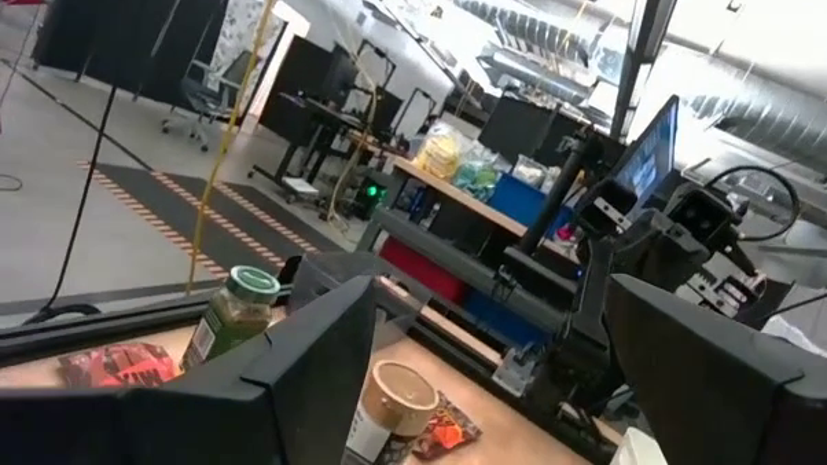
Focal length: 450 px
<question>Which direction, left or right, in the camera's frame, would you tell someone to slide the gripper so it sits level with the green lid seen at (x=252, y=284) side to side?</question>
<answer>left</answer>
<question>Which sideways direction, left or right, would bring the gripper nearer to the green lid seen at (x=252, y=284) as the camera sees it?</question>
<answer>left</answer>
